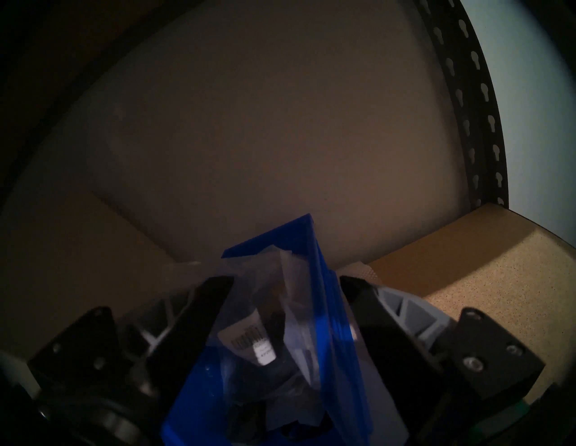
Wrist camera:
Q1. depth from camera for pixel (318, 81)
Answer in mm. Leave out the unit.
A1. 217

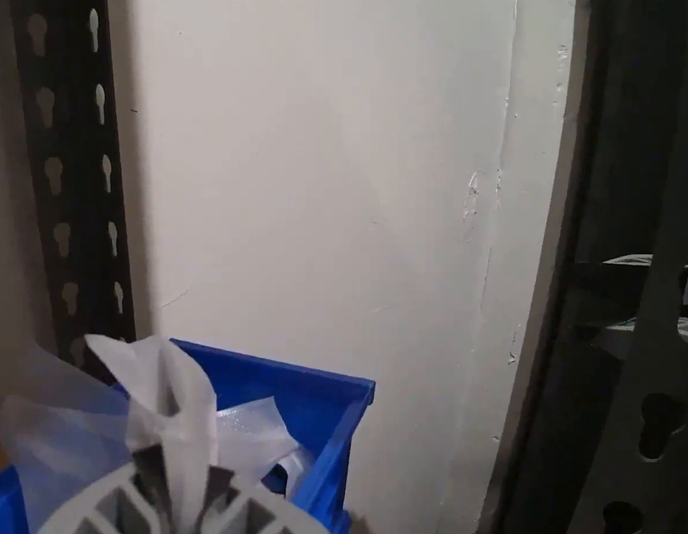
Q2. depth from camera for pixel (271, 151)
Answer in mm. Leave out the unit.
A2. 468

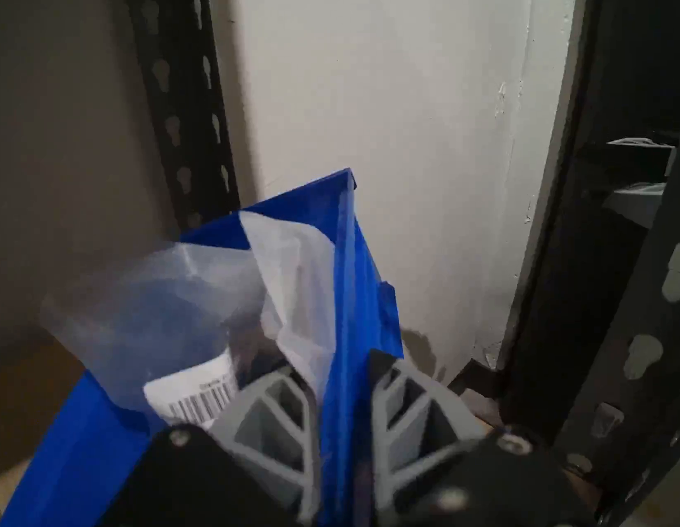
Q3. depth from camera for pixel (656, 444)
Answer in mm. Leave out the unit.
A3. 128

